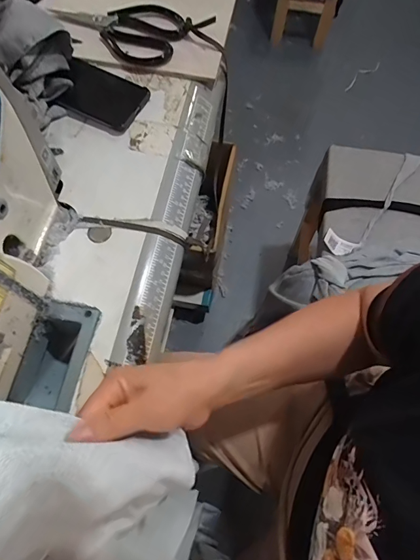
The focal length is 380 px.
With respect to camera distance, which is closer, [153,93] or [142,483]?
[142,483]

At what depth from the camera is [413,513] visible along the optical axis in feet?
0.76

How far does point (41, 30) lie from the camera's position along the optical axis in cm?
43.4

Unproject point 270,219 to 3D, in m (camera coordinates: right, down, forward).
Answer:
(0.213, -0.213, 1.326)

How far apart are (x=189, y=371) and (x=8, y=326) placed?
0.16 meters

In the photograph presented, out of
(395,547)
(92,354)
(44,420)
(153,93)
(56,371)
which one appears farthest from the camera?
(153,93)

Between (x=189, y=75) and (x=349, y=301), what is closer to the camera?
(x=349, y=301)

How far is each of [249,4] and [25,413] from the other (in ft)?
6.17

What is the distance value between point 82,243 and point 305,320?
251 millimetres

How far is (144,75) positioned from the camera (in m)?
0.51

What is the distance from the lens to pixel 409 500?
0.23 meters

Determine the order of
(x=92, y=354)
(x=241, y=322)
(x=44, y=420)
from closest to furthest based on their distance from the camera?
(x=44, y=420)
(x=92, y=354)
(x=241, y=322)

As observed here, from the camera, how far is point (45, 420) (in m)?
0.27

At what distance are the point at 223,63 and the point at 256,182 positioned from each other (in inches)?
33.24

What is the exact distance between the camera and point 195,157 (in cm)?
47.2

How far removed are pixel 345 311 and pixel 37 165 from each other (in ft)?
1.11

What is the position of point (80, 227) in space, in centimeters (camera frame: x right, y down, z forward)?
(-14.3, -5.8, 42.5)

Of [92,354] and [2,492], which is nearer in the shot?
[2,492]

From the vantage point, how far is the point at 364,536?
248mm

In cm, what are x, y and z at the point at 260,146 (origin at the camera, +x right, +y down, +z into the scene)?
(19.3, -50.6, 143.2)

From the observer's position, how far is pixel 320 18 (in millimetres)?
1443

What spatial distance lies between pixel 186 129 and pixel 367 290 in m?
0.29

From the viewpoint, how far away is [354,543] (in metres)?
0.25
